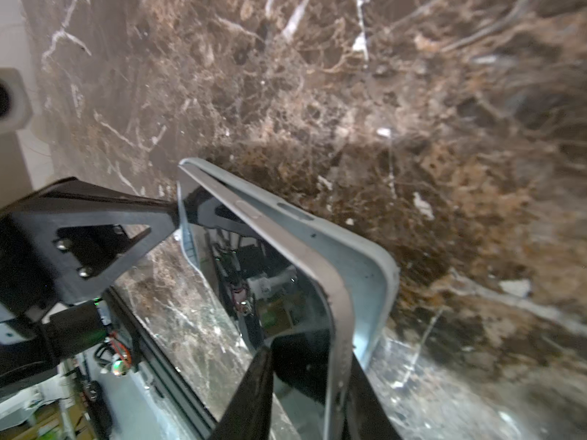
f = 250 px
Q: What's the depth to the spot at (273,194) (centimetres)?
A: 13.2 centimeters
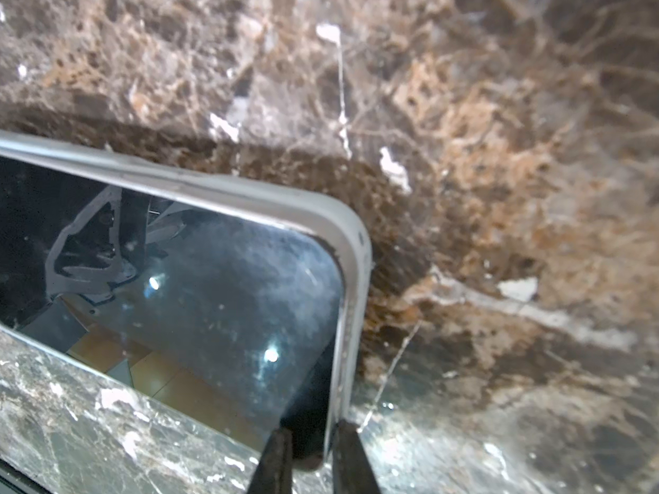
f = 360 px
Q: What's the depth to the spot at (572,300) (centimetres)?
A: 7.6 centimeters
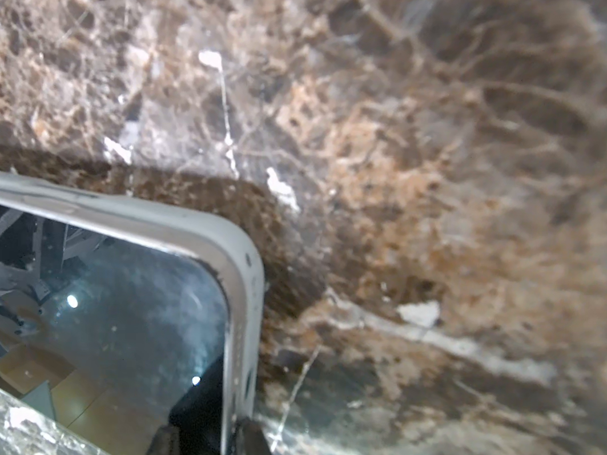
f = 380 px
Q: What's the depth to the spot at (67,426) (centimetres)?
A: 11.2 centimeters
